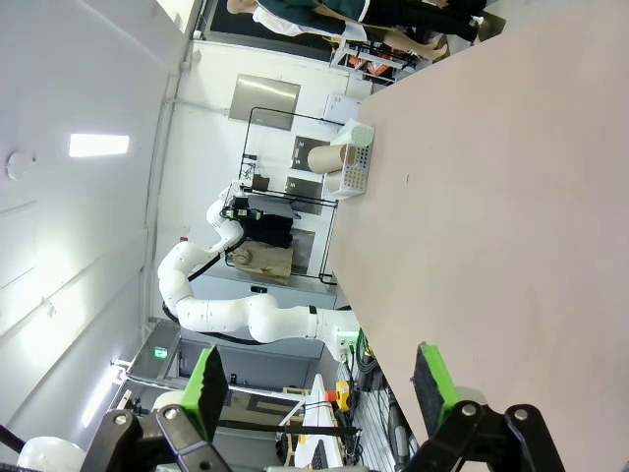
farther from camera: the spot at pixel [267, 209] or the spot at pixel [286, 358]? the spot at pixel [286, 358]
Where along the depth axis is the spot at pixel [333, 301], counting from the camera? about 4.33m
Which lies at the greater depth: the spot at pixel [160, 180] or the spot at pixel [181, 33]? the spot at pixel [160, 180]
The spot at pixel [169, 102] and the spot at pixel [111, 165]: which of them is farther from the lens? the spot at pixel [169, 102]
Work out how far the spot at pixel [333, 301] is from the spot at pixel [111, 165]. about 2.91m
